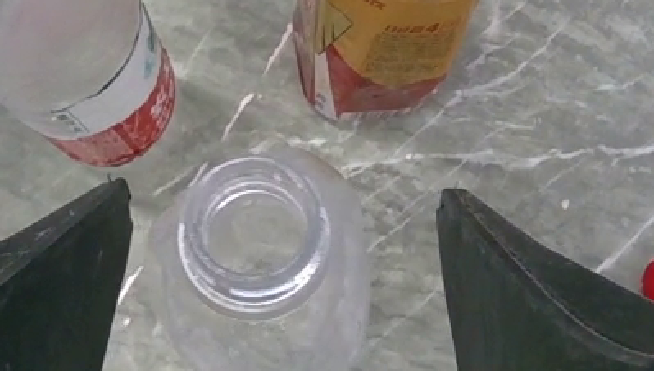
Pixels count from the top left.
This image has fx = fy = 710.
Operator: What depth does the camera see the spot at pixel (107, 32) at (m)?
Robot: 0.207 m
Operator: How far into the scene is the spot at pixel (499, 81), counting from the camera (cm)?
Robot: 36.5 cm
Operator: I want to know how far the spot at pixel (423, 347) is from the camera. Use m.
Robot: 0.337 m
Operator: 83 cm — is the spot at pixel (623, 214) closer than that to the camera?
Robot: yes
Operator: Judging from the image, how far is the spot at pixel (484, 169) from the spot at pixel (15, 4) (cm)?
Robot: 24.3 cm
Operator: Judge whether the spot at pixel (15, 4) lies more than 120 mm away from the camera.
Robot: yes
